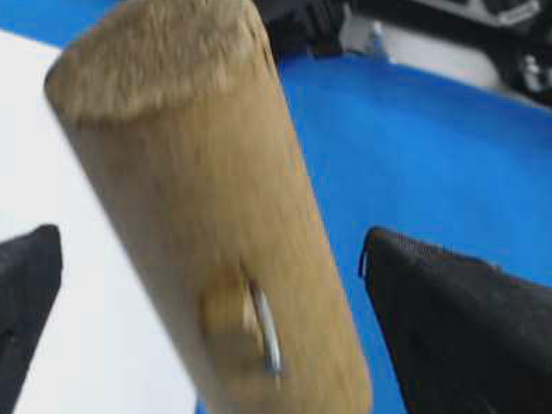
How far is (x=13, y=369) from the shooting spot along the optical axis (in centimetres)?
14.1

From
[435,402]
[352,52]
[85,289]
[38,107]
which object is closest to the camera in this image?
[435,402]

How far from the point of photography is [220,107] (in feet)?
0.514

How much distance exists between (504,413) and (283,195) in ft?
0.254

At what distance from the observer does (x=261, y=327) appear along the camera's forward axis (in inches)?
6.91

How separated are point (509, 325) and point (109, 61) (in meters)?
0.090

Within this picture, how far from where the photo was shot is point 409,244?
15.0 centimetres

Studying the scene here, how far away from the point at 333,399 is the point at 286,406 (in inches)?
0.45

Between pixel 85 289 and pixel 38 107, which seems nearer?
pixel 85 289

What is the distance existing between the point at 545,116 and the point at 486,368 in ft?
2.283

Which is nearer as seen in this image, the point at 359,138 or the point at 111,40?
the point at 111,40

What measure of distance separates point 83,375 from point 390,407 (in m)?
0.161

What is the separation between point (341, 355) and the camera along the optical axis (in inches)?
7.66

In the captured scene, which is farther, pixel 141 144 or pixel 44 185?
pixel 44 185

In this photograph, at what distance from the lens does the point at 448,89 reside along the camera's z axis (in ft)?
2.499

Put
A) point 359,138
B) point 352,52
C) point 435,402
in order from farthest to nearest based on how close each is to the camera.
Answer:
point 352,52 > point 359,138 > point 435,402

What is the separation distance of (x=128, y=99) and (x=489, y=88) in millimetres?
702

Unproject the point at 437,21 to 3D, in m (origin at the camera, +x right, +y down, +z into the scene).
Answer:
(0.155, -0.179, 0.884)

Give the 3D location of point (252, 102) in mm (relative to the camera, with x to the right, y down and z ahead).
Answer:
(-4, -19, 161)

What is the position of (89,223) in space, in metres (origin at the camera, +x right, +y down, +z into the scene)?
(-0.102, 0.009, 0.487)

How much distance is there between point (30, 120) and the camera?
1.786 ft

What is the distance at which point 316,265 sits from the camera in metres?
0.185

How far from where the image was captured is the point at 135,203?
16.6 cm
